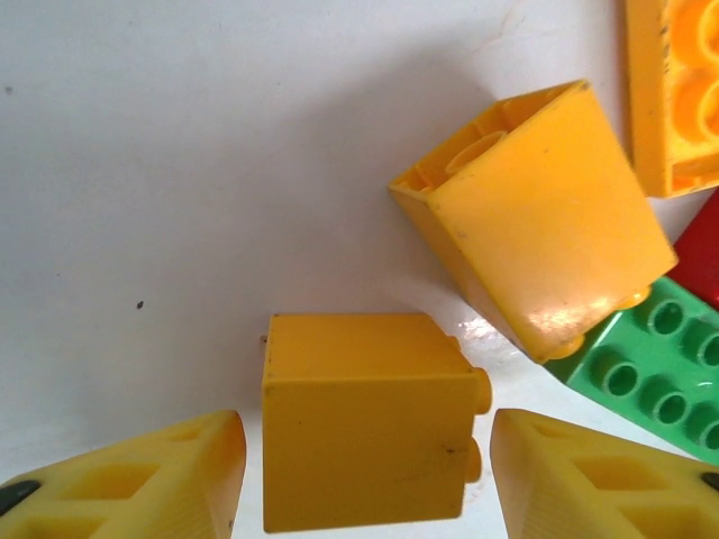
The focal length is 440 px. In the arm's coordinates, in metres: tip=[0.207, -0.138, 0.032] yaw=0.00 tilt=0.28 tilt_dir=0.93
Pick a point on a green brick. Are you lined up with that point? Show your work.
Green brick: at (663, 371)
Where the gripper would land: (367, 433)
Offset right in the image ~ 0.068 m
Offset up in the image ~ 0.008 m
Image right, in the arm's axes = (cos(yaw), sin(yaw)) = (cos(0.00), sin(0.00)) = (1.000, 0.000)
Image up, in the arm's axes = (-sin(yaw), cos(yaw)) = (0.000, 1.000)
Move = offset right * image right + offset up * image up = 0.068 * (1.000, 0.000) + 0.008 * (0.000, 1.000) = (0.068, 0.008) m
Goal = tip + move = (0.207, -0.138) + (0.068, 0.008) = (0.275, -0.130) m
Distance to move = sqrt(0.068**2 + 0.008**2) = 0.068 m
Lined up (within 0.02 m)? 0.068 >= 0.02, so no
